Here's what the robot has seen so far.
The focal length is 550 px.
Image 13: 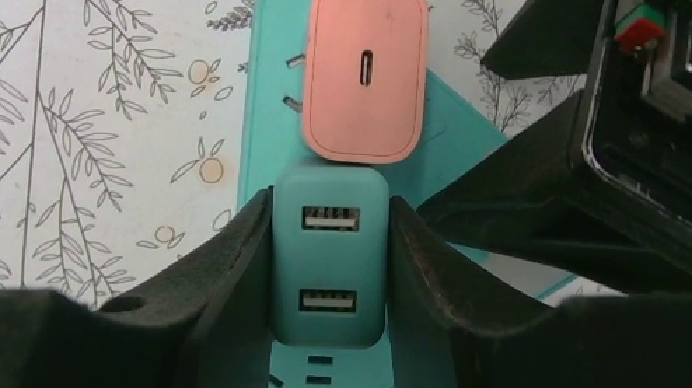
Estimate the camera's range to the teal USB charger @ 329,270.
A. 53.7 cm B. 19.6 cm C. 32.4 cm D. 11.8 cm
D
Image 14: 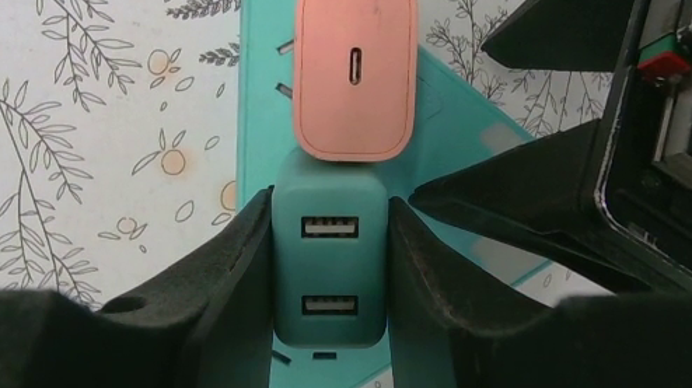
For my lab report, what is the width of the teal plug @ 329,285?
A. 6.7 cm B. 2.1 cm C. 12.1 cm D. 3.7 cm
B
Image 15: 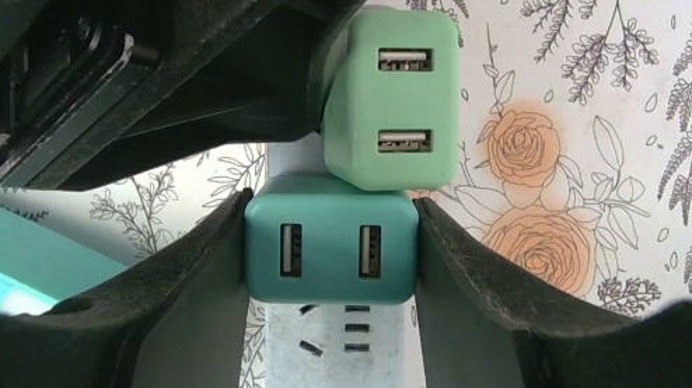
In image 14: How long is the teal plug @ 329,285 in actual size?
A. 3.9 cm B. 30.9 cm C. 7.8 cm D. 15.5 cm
A
